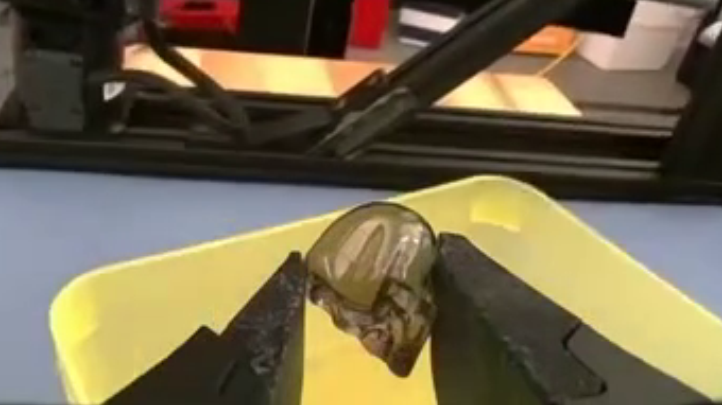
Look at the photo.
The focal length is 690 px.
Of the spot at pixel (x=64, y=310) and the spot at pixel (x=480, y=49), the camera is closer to the spot at pixel (x=64, y=310).
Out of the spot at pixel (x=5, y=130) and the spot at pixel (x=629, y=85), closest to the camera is the spot at pixel (x=5, y=130).
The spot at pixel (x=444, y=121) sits 40.3 centimetres from the camera.
